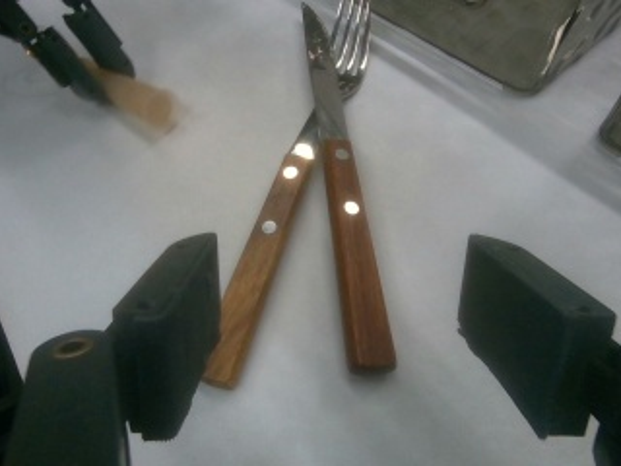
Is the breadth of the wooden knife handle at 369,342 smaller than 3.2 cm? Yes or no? Yes
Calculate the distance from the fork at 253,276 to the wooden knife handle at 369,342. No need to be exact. 5 cm
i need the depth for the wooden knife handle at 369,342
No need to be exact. 14 cm
